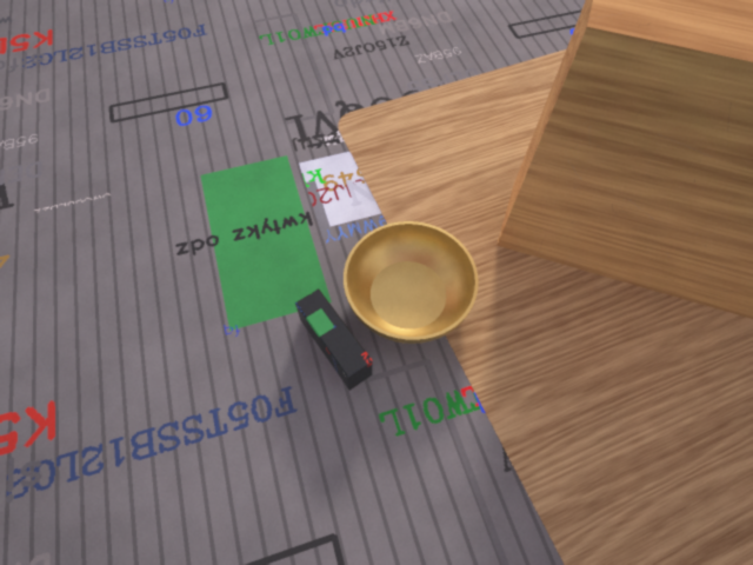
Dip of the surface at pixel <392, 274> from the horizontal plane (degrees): 0
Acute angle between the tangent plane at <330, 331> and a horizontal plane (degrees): 0
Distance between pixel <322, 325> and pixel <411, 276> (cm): 8
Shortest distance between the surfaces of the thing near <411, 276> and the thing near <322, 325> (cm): 1
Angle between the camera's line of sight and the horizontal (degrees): 62
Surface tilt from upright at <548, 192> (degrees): 0
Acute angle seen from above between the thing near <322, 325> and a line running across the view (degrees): 54
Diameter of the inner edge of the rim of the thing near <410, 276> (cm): 8
